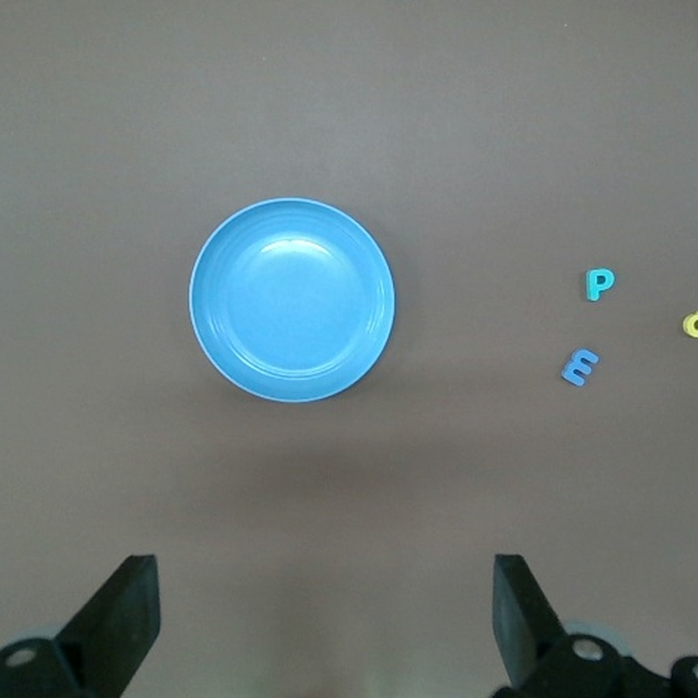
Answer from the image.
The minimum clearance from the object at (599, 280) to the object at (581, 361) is 5 cm.
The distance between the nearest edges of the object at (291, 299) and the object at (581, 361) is 19 cm.
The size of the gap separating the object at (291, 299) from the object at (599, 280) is 20 cm.
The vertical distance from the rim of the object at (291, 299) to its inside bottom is 2 cm.
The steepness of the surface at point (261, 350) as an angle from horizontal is 4°.
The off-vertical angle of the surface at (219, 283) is 65°.
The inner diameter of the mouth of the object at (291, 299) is 19 cm.
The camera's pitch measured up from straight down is 10°.
